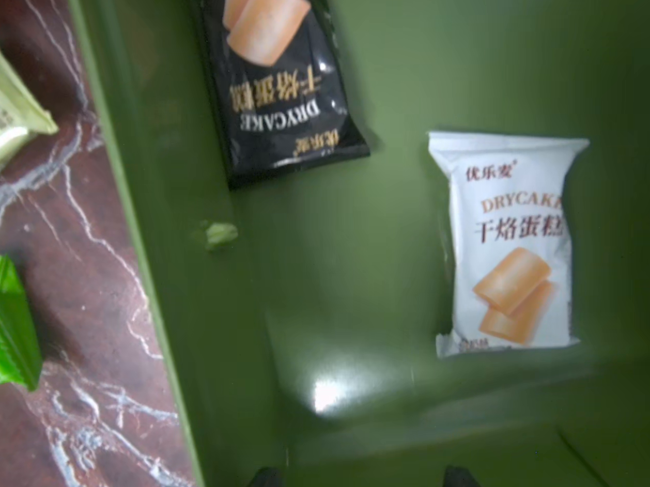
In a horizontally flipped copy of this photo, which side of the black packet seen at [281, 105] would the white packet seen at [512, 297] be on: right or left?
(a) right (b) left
(b) left
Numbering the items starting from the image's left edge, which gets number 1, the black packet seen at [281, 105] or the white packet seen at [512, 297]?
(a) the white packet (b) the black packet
(b) the black packet
